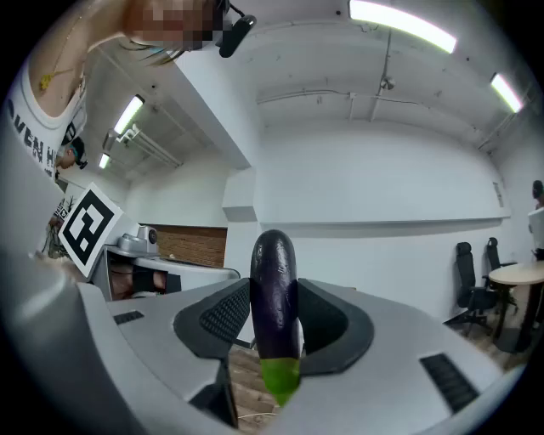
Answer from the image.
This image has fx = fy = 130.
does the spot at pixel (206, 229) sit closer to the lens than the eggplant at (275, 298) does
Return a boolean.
False
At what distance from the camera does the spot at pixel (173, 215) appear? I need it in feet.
6.7
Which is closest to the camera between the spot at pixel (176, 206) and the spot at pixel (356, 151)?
spot at pixel (356, 151)
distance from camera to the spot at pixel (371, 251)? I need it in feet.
3.8
